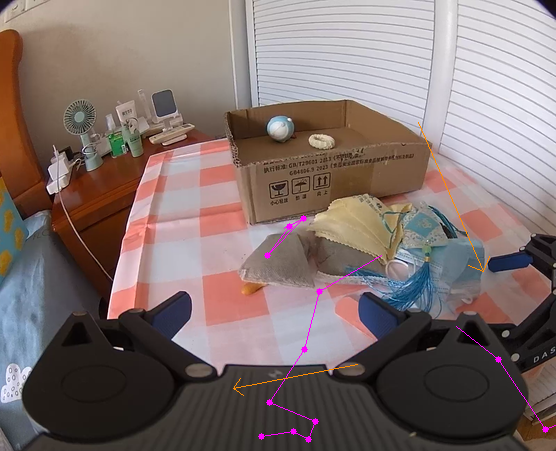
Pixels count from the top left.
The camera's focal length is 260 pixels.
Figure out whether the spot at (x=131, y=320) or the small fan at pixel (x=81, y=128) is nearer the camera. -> The spot at (x=131, y=320)
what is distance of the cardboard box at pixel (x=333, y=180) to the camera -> Approx. 27.5 cm
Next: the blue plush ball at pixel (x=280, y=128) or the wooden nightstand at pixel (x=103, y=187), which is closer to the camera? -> The blue plush ball
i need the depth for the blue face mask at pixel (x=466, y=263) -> Approx. 18.2 cm
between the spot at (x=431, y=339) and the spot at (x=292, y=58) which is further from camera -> The spot at (x=292, y=58)
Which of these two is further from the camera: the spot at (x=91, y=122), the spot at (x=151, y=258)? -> The spot at (x=91, y=122)
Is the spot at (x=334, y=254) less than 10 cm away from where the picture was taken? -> No
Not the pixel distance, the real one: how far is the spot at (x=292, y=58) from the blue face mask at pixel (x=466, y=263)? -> Approx. 80.9 cm
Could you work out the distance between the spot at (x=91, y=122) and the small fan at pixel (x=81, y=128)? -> Approx. 3.3 cm
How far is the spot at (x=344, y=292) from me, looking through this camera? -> Approx. 22.0 cm
